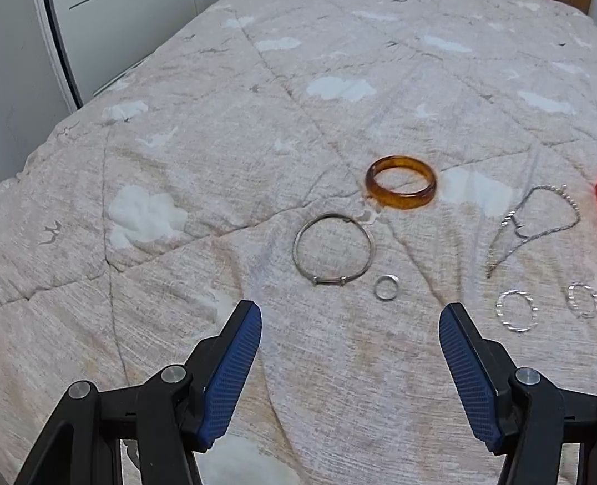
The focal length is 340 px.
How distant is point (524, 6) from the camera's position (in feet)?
2.687

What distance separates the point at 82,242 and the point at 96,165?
0.131 meters

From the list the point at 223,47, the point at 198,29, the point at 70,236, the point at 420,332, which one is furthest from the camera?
the point at 198,29

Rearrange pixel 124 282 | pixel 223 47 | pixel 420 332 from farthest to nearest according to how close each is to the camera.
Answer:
pixel 223 47
pixel 124 282
pixel 420 332

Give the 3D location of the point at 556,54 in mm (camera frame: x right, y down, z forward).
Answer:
(680, -506, 620)

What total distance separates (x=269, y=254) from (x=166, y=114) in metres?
0.313

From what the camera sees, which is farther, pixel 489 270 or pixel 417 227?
pixel 417 227

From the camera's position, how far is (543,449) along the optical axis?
0.045m

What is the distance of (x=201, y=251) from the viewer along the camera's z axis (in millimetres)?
307

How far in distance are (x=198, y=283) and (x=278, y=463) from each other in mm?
161

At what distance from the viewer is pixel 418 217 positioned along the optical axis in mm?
307

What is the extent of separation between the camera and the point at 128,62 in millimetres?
974

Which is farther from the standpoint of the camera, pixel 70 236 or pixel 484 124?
pixel 484 124

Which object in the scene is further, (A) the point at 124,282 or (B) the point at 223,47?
(B) the point at 223,47

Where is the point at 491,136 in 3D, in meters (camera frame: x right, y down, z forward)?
(0.249, -0.138, 0.380)

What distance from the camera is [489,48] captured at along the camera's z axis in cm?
60.9

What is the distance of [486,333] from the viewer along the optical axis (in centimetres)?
23.1

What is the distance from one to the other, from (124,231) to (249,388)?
0.692 ft

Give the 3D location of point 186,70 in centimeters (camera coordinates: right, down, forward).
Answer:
(-23.1, -32.7, 58.4)

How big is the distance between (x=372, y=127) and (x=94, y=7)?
3.259 feet

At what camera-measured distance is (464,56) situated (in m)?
0.569

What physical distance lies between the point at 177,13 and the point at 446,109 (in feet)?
3.970

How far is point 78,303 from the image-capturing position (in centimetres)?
28.5
